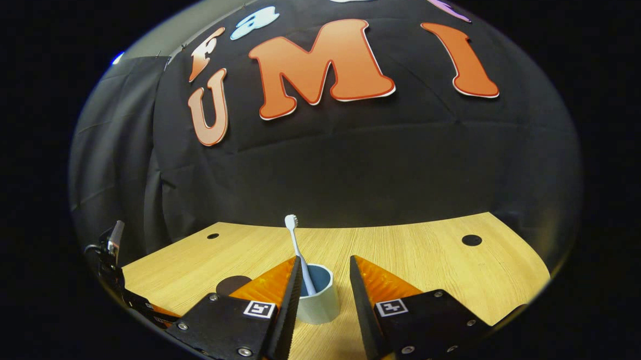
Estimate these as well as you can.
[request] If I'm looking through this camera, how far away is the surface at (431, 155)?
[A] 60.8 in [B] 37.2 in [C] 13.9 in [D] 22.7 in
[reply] [C] 13.9 in
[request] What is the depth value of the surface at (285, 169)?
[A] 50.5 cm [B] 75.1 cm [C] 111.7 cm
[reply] [A] 50.5 cm
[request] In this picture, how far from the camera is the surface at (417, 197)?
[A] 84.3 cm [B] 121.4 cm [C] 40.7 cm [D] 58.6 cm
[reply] [C] 40.7 cm
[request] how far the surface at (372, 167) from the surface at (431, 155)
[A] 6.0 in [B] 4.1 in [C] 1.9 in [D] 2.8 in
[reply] [A] 6.0 in
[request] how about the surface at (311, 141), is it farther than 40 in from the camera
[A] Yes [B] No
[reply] [B] No
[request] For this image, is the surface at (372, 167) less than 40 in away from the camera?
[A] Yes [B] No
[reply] [A] Yes
